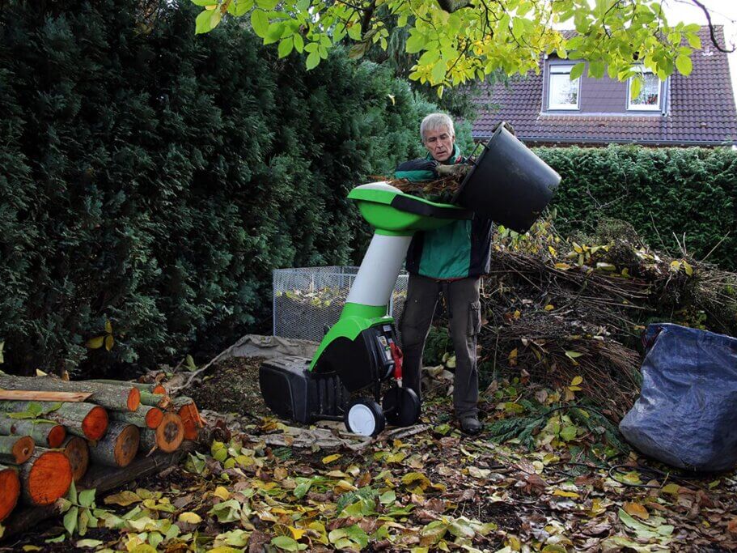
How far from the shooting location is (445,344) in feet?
15.9

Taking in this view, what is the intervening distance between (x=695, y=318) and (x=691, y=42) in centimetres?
269

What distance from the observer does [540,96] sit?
17.4 m

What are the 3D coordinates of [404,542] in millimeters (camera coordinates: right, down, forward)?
(138, 1007, 2360)

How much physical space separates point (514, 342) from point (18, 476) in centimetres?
323

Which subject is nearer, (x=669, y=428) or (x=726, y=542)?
(x=726, y=542)

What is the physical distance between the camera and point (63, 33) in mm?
3405

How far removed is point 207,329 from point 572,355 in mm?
2713

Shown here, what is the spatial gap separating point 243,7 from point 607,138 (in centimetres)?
1500

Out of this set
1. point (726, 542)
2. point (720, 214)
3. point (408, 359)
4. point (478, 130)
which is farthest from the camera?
point (478, 130)

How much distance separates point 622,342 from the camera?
15.1ft

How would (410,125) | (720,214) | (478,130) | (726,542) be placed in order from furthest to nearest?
(478,130)
(720,214)
(410,125)
(726,542)

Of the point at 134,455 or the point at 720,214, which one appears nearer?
the point at 134,455

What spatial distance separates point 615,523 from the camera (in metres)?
2.70

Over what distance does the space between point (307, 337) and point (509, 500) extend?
2258 mm

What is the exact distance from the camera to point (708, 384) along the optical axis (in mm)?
3190

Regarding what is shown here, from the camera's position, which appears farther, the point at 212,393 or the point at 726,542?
the point at 212,393

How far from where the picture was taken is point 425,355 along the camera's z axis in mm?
4859

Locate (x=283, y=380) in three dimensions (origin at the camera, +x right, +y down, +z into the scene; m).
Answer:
(-0.48, 0.58, 3.52)

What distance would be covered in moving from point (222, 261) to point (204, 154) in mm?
778

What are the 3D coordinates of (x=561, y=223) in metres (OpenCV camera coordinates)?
(2.99, -0.82, 9.67)

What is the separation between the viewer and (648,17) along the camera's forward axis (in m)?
3.37

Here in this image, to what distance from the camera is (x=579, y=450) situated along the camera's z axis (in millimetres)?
3526
